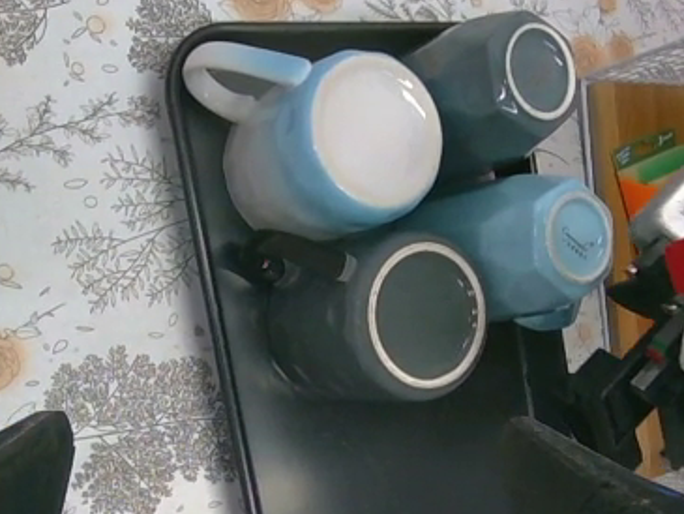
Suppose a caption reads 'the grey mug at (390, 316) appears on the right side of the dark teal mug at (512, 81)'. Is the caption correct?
No.
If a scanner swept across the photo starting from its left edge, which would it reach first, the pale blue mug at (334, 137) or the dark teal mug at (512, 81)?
The pale blue mug.
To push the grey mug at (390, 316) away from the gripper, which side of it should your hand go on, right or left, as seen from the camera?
Left.
